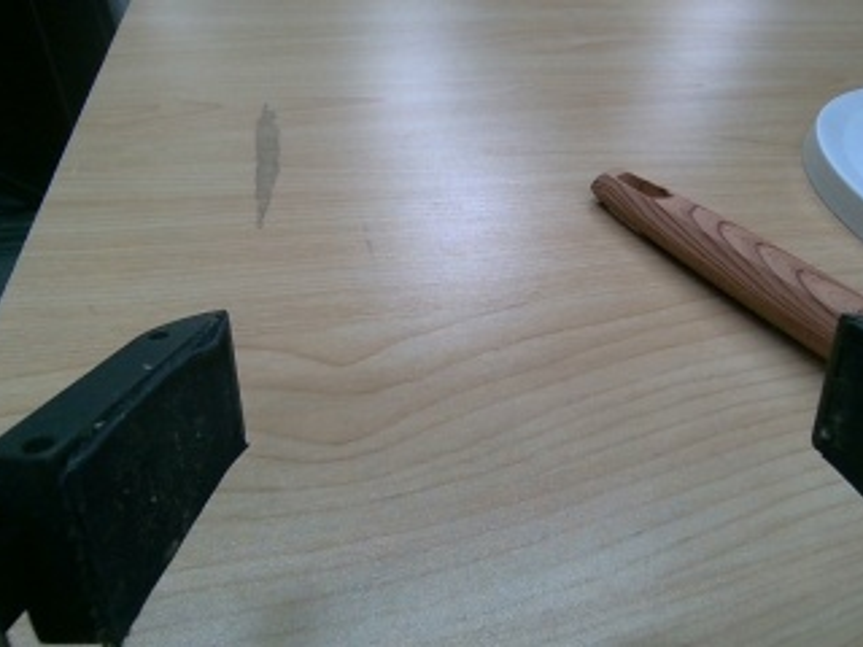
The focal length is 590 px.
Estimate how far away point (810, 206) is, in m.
0.234
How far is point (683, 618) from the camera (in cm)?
11.7
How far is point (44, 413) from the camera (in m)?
0.061
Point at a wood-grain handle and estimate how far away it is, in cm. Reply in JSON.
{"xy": [783, 289], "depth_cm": 17.2}
